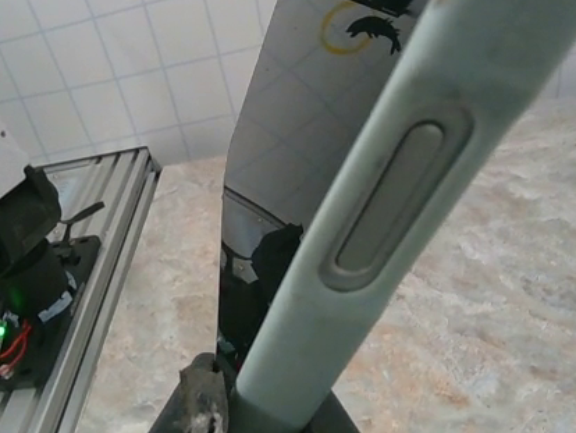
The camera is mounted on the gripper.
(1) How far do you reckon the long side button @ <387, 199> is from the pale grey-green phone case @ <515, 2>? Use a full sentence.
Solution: The straight-line distance between the long side button @ <387, 199> and the pale grey-green phone case @ <515, 2> is 21 millimeters.
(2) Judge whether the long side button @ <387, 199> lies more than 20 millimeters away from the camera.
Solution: Yep
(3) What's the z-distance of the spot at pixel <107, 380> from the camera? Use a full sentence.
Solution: Measured from the camera, the spot at pixel <107, 380> is 445 millimeters away.
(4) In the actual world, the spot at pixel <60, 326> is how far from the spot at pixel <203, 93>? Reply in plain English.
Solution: Straight-line distance, the spot at pixel <60, 326> to the spot at pixel <203, 93>: 377 millimeters.
